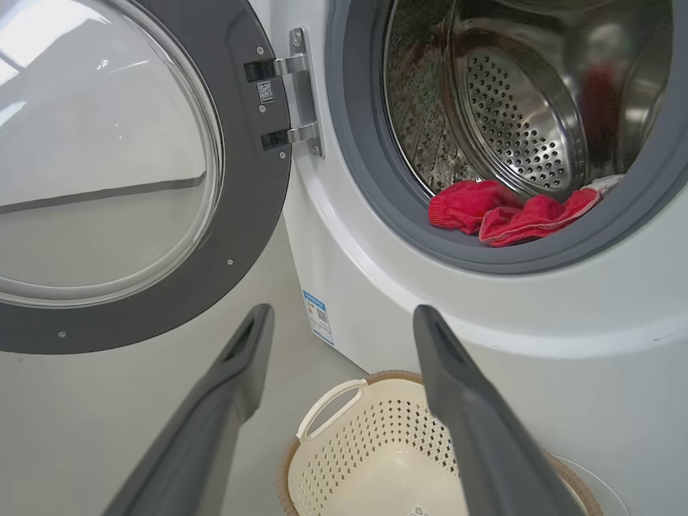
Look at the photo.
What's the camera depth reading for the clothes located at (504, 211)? approx. 386 mm
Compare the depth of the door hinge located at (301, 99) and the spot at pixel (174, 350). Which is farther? the spot at pixel (174, 350)
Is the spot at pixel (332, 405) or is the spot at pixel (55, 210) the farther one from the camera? the spot at pixel (332, 405)
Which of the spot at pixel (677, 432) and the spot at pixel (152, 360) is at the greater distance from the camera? the spot at pixel (152, 360)
